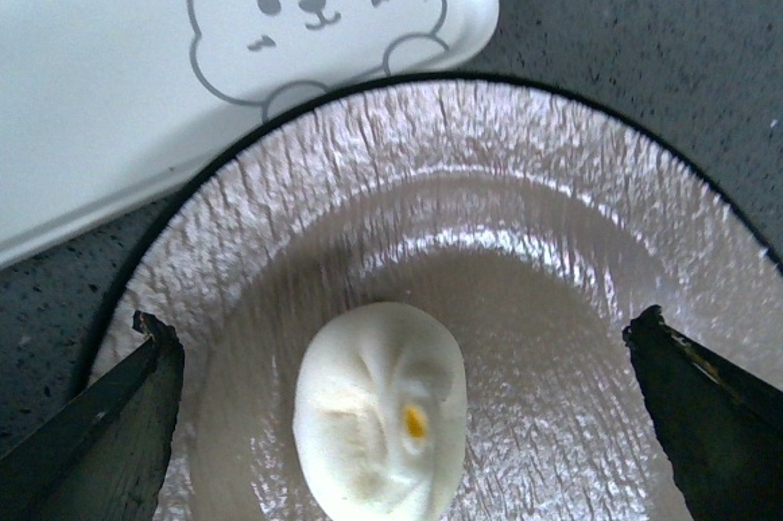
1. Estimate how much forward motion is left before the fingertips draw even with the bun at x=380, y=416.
Roughly 0.014 metres.
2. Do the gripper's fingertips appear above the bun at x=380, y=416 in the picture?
Yes.
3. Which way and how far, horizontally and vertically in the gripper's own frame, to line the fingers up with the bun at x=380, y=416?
0.002 metres to the left and 0.037 metres down.
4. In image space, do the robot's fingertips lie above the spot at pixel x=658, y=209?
No.
